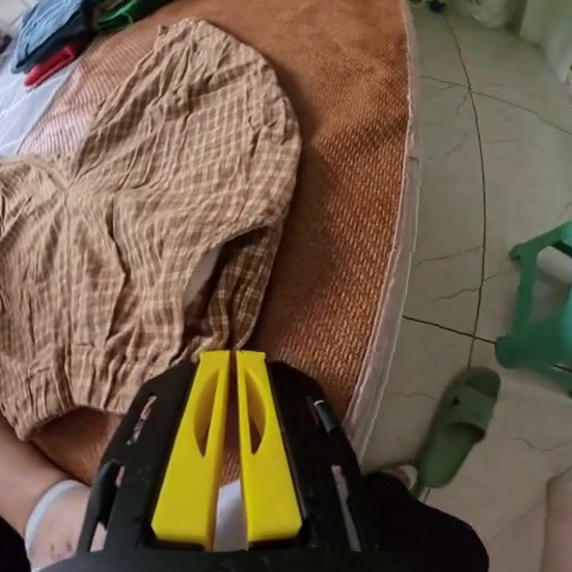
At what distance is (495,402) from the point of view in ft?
2.183

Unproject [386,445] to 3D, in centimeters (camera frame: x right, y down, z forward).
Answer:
(30.1, 43.0, 72.2)

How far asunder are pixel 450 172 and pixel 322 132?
84.8 centimetres

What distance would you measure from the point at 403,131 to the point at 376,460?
78.5cm

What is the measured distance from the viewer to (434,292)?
0.820 meters

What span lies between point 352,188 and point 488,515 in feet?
3.258

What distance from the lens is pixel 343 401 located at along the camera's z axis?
20.9 cm

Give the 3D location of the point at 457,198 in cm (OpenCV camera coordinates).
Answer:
(55.9, -30.9, 88.8)

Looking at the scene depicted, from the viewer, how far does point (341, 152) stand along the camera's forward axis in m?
0.283

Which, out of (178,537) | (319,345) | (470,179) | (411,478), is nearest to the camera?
(178,537)

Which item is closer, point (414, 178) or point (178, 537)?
point (178, 537)

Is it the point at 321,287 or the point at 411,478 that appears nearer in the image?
the point at 321,287

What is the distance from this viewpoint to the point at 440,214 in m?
0.882

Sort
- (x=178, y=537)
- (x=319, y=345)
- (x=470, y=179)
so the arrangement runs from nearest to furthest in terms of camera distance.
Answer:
1. (x=178, y=537)
2. (x=319, y=345)
3. (x=470, y=179)

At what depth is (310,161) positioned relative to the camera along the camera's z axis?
11.00 inches

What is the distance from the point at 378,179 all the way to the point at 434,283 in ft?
2.169

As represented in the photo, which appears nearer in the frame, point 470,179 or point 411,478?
point 411,478

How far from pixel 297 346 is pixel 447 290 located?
2.469 feet

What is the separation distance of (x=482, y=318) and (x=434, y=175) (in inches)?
18.96

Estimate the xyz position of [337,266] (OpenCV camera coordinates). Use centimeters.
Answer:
(4.3, -1.7, 24.6)

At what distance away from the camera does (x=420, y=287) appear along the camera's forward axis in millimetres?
831

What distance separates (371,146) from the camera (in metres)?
0.284

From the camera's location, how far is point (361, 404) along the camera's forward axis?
0.209 metres
